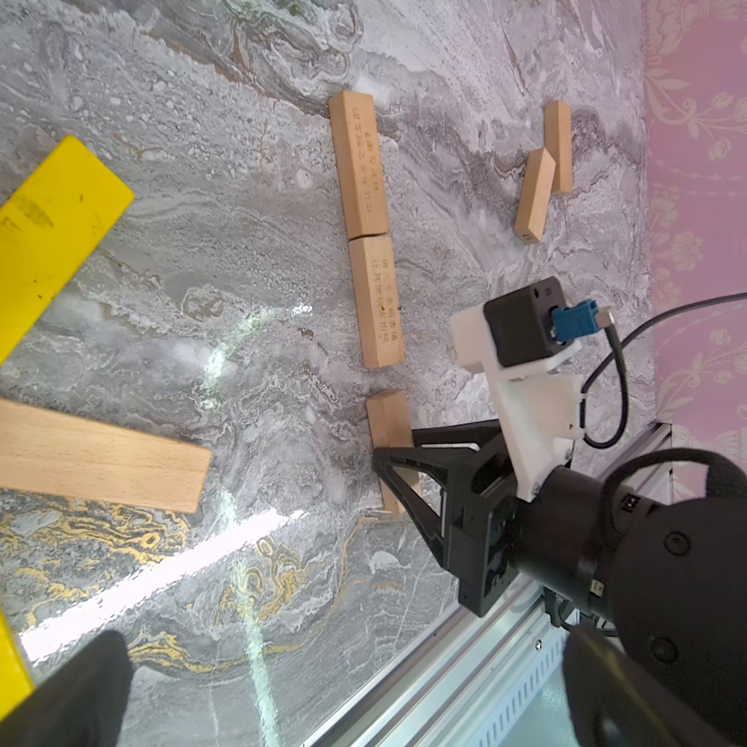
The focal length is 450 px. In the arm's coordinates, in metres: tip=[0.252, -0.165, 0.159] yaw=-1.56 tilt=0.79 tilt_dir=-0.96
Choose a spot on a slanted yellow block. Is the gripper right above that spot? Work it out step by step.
Slanted yellow block: at (10, 257)
Where the gripper would land: (152, 504)
Offset right in the picture ~ -0.047 m
Offset up in the picture ~ 0.094 m
Picture right, in the arm's axes = (cos(yaw), sin(yaw)) = (cos(-1.56), sin(-1.56)) = (0.011, -1.000)
Picture up, in the arm's axes = (-sin(yaw), cos(yaw)) = (1.000, 0.011)
Move = offset right * picture right + offset up * picture up = -0.047 * (0.011, -1.000) + 0.094 * (1.000, 0.011) = (0.093, 0.048) m
Goal = tip + move = (0.252, -0.165) + (0.093, 0.048) = (0.345, -0.117) m
Length of the move = sqrt(0.093**2 + 0.048**2) = 0.105 m
Lined up (within 0.02 m)? 0.105 >= 0.02, so no
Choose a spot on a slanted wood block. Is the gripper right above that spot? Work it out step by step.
Slanted wood block: at (86, 453)
Where the gripper would land: (152, 504)
Offset right in the picture ~ -0.025 m
Offset up in the picture ~ 0.024 m
Picture right, in the arm's axes = (cos(yaw), sin(yaw)) = (cos(-1.56), sin(-1.56)) = (0.011, -1.000)
Picture up, in the arm's axes = (-sin(yaw), cos(yaw)) = (1.000, 0.011)
Move = offset right * picture right + offset up * picture up = -0.025 * (0.011, -1.000) + 0.024 * (1.000, 0.011) = (0.024, 0.025) m
Goal = tip + move = (0.252, -0.165) + (0.024, 0.025) = (0.276, -0.140) m
Length of the move = sqrt(0.024**2 + 0.025**2) = 0.035 m
Lined up (within 0.02 m)? 0.035 >= 0.02, so no
